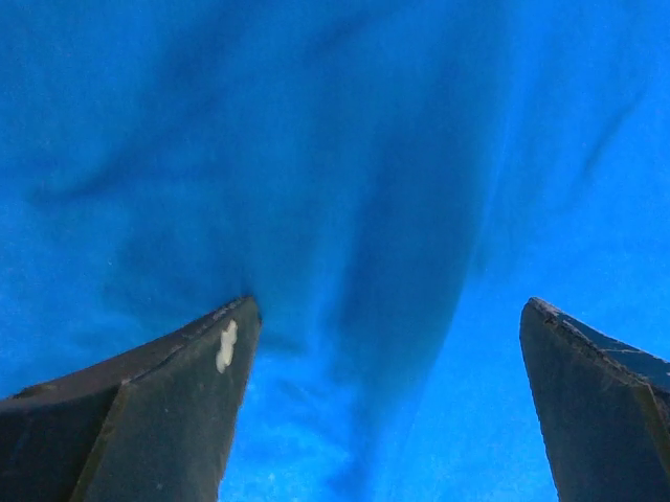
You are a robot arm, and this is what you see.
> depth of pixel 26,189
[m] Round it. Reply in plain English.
Seen from the camera, pixel 26,189 lies at a depth of 0.13 m.
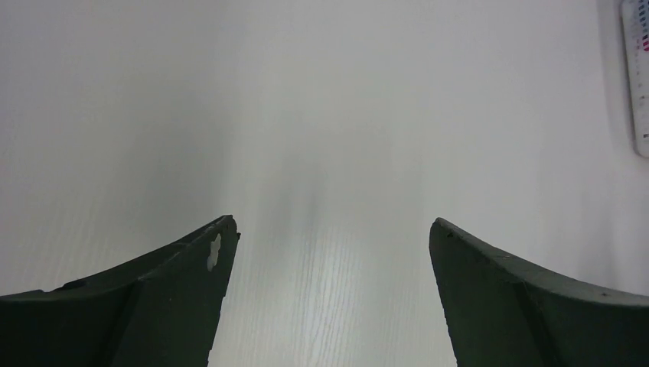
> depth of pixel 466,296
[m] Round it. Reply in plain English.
Seen from the camera, pixel 466,296 lies at a depth of 0.11 m.
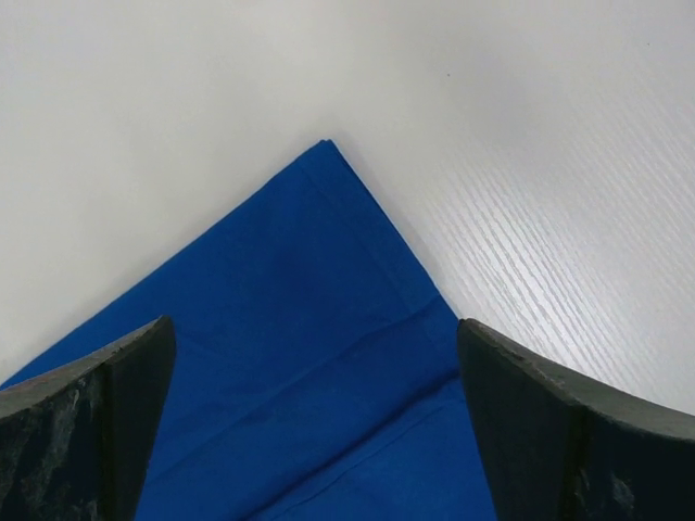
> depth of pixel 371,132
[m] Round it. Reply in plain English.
Seen from the camera, pixel 371,132 lies at a depth of 0.25 m.
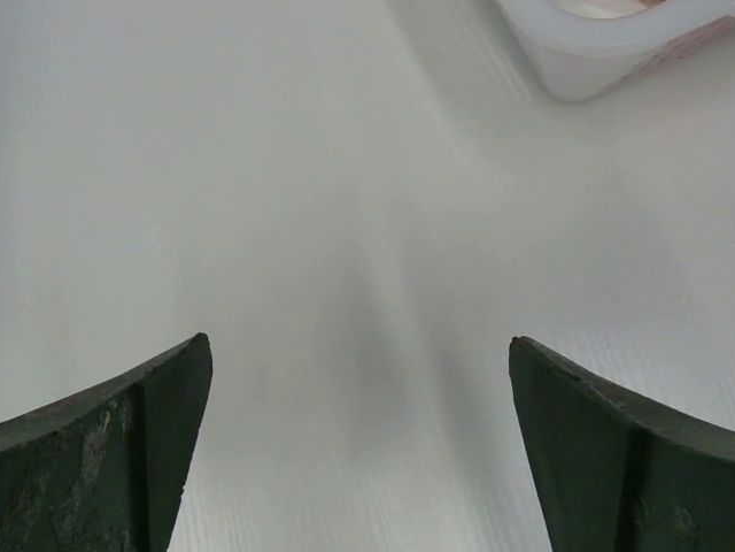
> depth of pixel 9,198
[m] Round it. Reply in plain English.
Seen from the camera, pixel 9,198 lies at a depth of 0.34 m.
